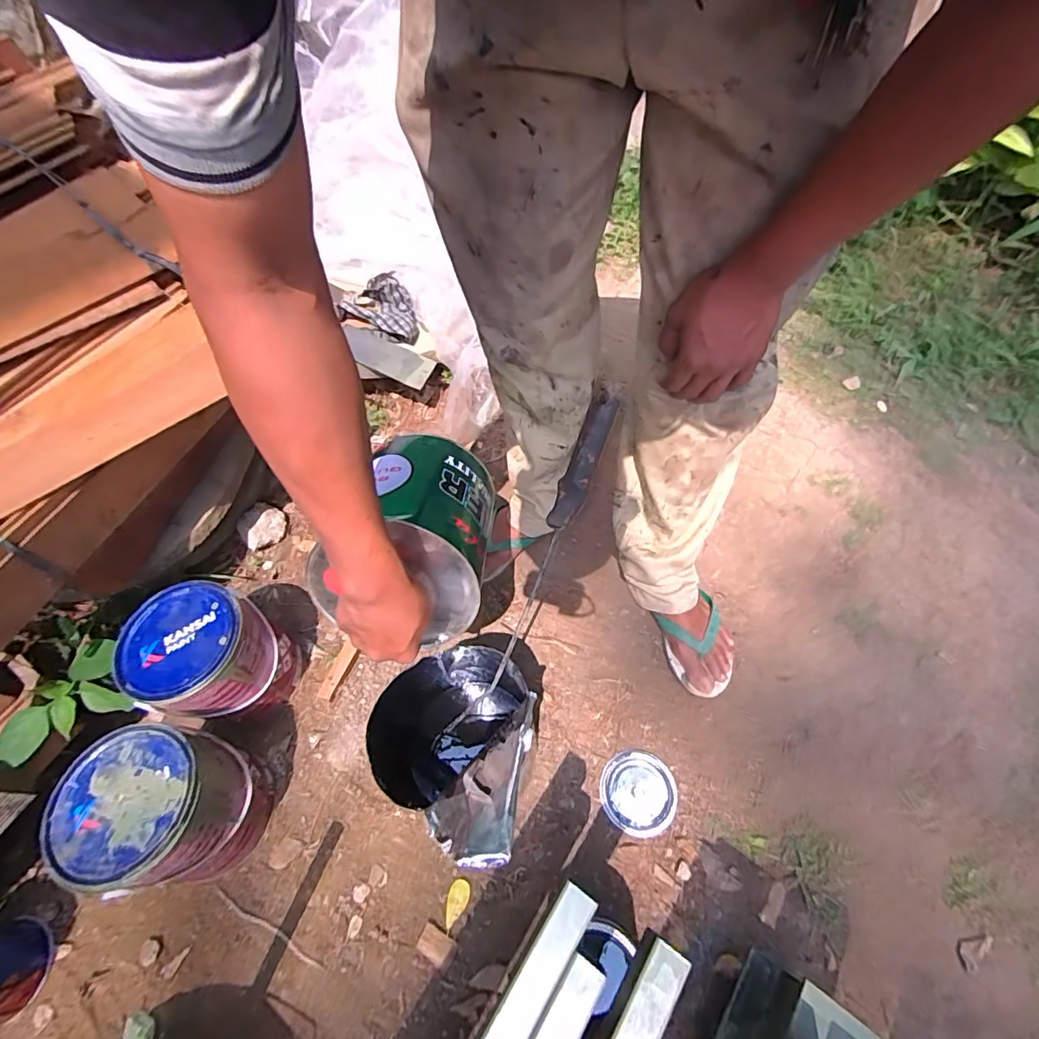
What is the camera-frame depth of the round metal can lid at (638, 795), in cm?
71.7
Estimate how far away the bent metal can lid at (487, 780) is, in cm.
52.6
